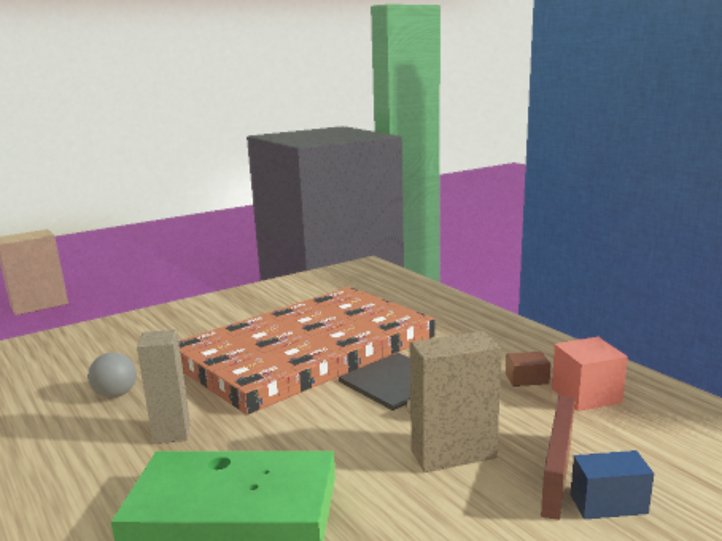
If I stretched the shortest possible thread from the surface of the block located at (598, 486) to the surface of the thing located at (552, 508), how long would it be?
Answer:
0.004 meters
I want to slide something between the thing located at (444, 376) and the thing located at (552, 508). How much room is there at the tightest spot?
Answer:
0.039 meters
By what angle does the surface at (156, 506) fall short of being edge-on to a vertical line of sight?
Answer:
90°
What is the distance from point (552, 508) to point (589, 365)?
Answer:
0.154 meters
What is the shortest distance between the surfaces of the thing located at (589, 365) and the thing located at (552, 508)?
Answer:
0.044 meters
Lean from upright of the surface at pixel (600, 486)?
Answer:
2°
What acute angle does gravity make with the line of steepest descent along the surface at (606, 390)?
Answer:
0°
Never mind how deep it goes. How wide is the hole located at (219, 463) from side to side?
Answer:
0.015 meters
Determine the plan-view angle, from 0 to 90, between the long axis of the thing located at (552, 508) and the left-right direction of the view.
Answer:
70°
